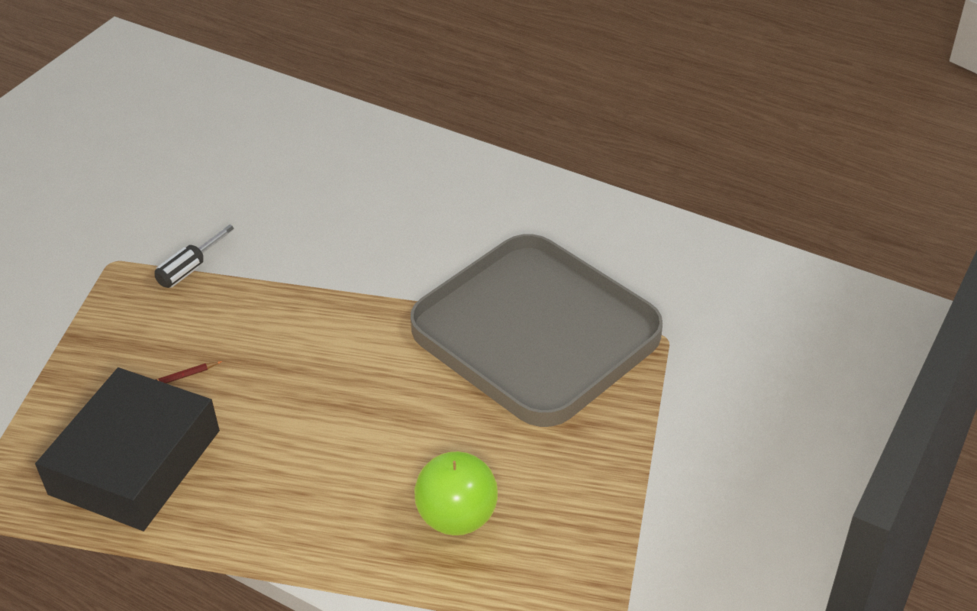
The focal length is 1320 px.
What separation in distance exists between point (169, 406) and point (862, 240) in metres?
1.579

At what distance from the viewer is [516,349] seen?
1.356 metres

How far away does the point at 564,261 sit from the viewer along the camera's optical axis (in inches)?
56.86

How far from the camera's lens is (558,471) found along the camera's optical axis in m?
1.246

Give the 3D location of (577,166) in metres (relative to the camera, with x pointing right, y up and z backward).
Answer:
(0.176, 0.275, -2.627)

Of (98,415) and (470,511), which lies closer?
(470,511)

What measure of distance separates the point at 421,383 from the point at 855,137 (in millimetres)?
1628

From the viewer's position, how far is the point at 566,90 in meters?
2.812

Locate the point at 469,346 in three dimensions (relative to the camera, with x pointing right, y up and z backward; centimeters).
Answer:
(-1.9, -4.2, -136.0)

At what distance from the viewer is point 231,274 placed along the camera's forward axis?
1.449 meters

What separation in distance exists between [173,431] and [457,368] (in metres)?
0.286

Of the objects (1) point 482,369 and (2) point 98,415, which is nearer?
(2) point 98,415

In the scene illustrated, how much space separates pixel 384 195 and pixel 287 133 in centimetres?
17.6

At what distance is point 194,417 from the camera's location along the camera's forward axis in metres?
1.239

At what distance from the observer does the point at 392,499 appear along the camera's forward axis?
48.27 inches

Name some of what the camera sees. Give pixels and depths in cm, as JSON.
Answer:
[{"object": "screwdriver", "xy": [185, 260], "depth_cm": 143.3}]

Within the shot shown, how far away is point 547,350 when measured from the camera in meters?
1.354

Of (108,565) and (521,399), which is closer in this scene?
(521,399)
